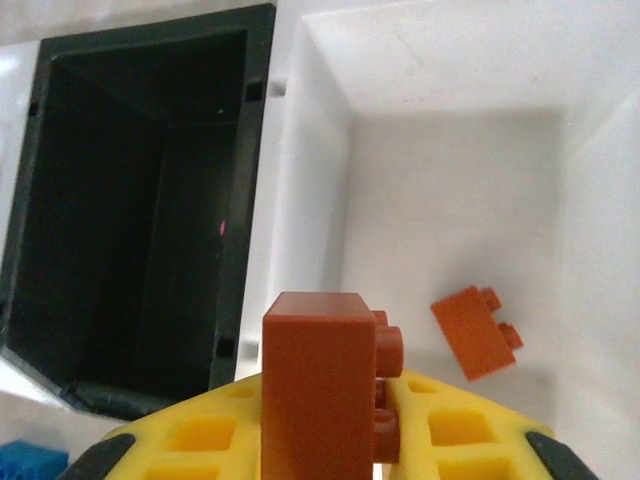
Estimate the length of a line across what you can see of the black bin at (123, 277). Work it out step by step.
Real size ≈ 18.2 cm
Edges: (107, 413), (151, 25)
Size in the image = √((151 - 107)² + (413 - 25)²) = 390 px
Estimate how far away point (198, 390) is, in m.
0.217
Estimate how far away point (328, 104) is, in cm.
16.7
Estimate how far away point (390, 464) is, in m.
0.070
